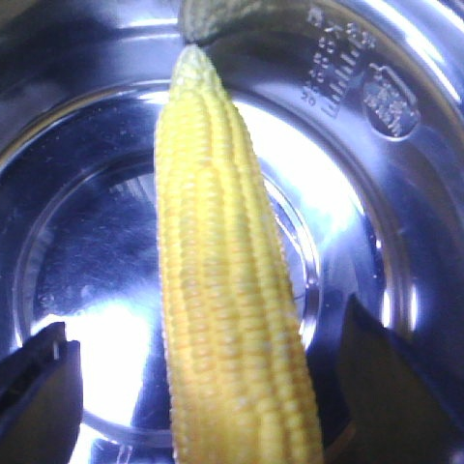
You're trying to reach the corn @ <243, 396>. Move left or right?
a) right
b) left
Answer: a
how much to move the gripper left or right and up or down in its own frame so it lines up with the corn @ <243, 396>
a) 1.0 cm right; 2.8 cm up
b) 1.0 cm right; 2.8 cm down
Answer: b
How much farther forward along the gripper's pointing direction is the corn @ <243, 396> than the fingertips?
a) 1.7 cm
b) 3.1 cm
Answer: a
